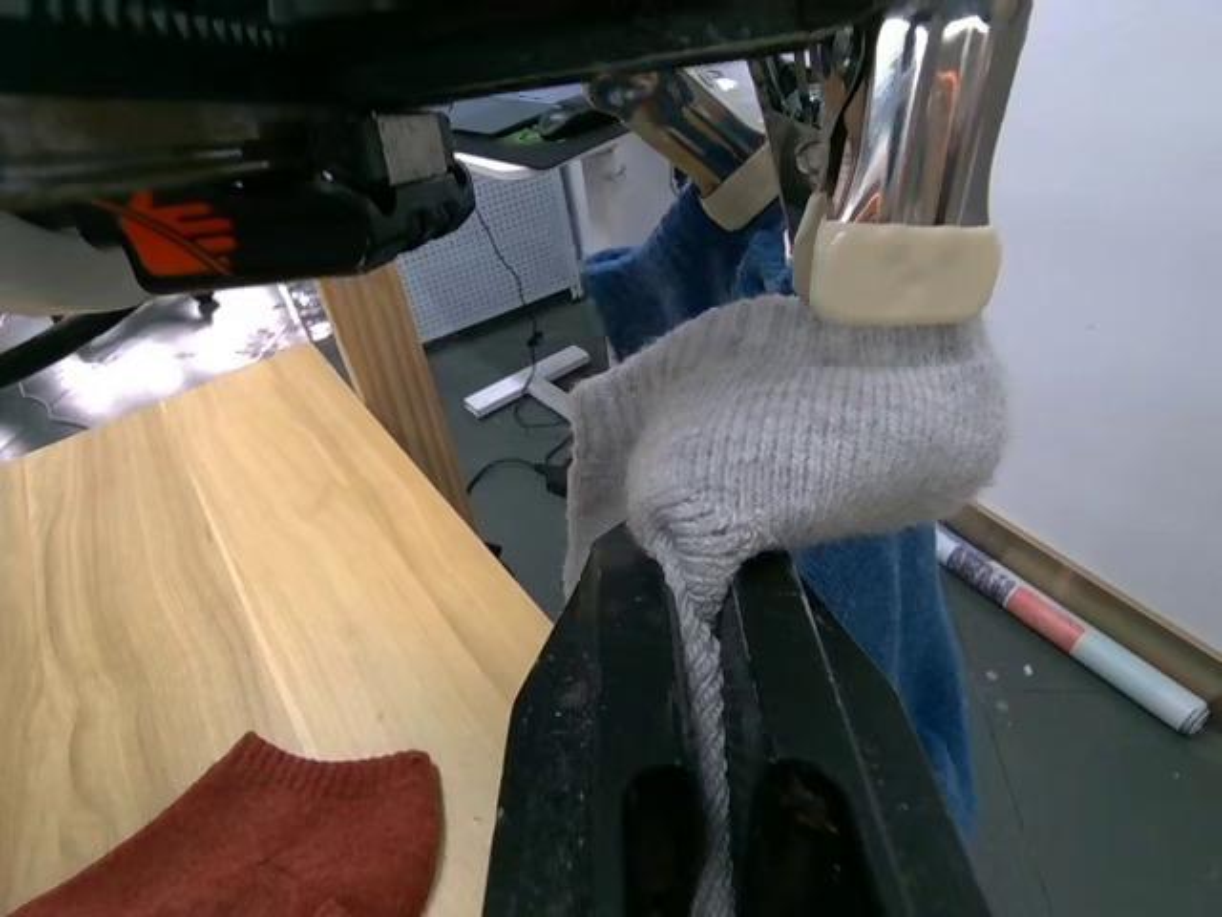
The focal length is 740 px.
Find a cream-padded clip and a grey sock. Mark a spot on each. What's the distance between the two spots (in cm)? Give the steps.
Cream-padded clip: at (860, 272), depth ≈ 7.6 cm
Grey sock: at (766, 428), depth ≈ 7.8 cm
Difference in the image plane ≈ 1.9 cm
Depth difference = 7.8 − 7.6 = 0.2 cm
Distance = √(difference in the image plane² + depth difference²) = √(1.9² + 0.2²) = 1.9 cm
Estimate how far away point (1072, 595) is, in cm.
105.2
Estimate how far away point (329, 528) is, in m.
0.38
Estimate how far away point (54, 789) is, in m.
0.27
